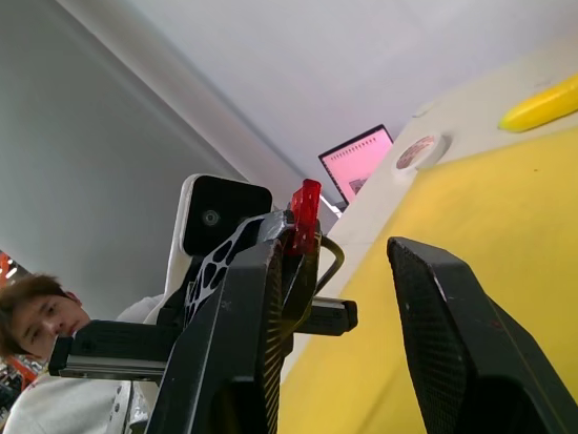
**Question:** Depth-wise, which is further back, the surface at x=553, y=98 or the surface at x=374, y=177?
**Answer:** surface at x=374, y=177

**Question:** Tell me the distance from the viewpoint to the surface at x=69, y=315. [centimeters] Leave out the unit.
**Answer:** 95.9

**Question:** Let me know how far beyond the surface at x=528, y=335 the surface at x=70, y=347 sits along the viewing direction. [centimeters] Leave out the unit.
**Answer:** 7.3

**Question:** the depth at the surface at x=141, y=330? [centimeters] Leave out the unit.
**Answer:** 15.3

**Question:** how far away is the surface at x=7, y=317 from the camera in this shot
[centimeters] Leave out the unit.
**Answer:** 91.7

